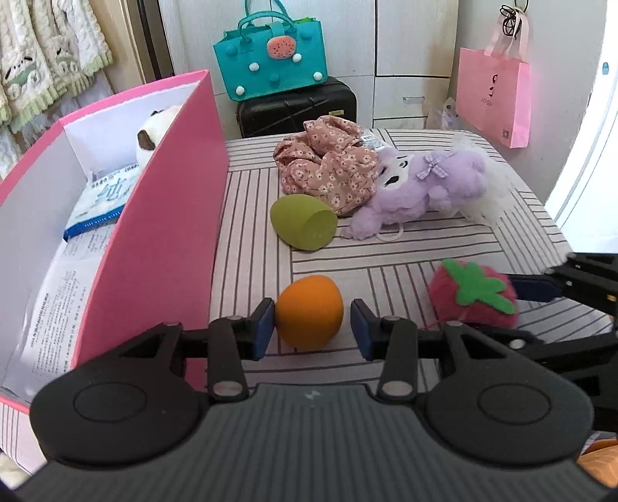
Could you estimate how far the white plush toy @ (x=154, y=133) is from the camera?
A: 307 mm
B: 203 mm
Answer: B
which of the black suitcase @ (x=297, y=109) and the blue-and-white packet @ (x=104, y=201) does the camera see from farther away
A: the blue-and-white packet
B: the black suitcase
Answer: B
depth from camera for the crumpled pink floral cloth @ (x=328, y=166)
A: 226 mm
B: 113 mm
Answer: A
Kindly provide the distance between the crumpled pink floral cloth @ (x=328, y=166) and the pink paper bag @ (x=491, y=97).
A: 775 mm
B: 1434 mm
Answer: A
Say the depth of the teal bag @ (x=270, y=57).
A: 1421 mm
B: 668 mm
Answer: B
